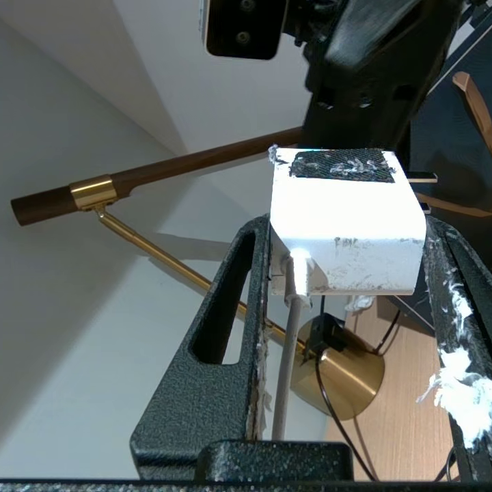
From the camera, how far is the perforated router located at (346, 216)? The perforated router located at (346, 216) sits about 13.4 centimetres away.
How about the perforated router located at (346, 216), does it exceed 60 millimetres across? nope
